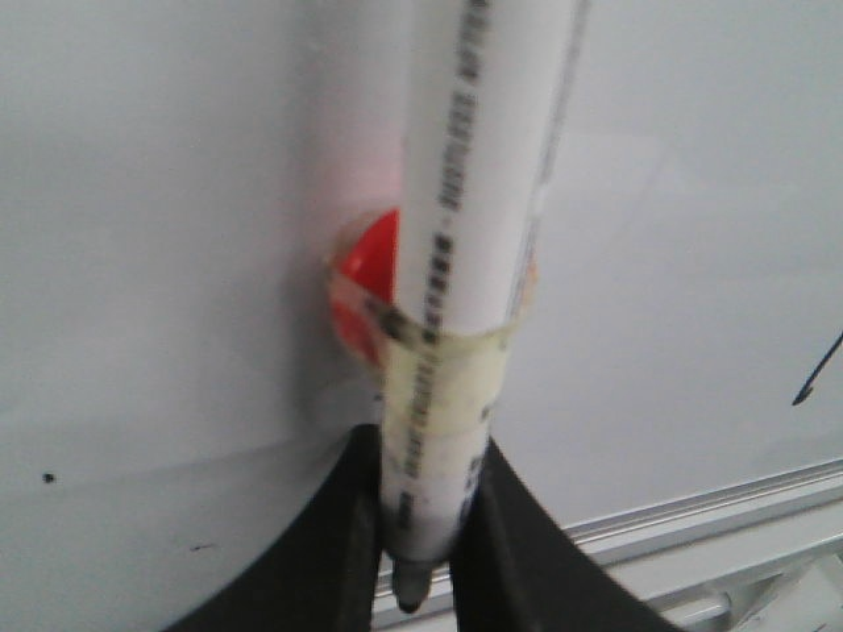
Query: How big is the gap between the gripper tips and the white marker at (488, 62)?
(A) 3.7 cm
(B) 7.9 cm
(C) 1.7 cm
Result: B
